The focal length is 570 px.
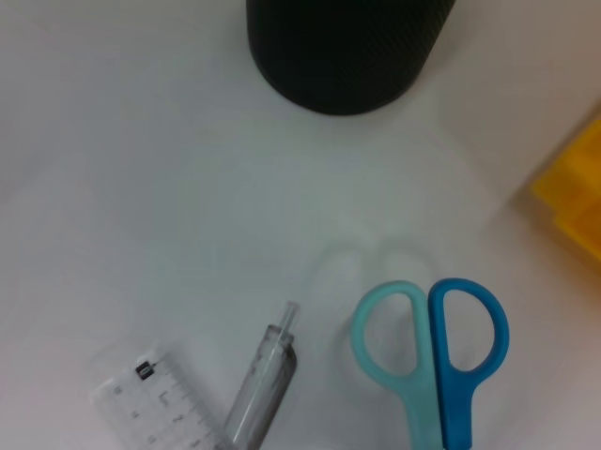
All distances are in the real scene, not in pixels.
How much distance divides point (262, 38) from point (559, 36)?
0.430 ft

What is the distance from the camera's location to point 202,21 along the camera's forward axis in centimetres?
24.1

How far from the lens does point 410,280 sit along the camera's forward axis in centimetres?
21.4

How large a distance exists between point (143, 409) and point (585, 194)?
0.505 ft

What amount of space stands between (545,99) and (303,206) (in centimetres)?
11.2

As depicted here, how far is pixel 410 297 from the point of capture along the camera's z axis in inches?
8.19

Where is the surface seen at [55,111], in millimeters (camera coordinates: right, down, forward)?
(-98, -45, 225)

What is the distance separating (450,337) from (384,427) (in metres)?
0.04

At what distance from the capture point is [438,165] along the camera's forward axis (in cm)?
22.8

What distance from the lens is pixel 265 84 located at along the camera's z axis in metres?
0.23

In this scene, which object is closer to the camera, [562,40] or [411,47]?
[411,47]

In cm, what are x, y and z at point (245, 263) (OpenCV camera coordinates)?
(-2.3, 1.4, 21.2)

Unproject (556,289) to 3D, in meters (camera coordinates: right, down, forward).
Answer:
(0.095, 0.024, 0.217)

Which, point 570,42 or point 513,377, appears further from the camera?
point 570,42

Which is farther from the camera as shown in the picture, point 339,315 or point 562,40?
point 562,40

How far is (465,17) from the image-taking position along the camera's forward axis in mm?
248

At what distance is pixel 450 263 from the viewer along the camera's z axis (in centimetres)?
21.7

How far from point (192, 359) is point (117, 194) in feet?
0.23

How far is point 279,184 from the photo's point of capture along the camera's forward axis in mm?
221

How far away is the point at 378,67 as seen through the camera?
0.21 metres

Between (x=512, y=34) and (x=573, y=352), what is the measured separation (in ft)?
0.44
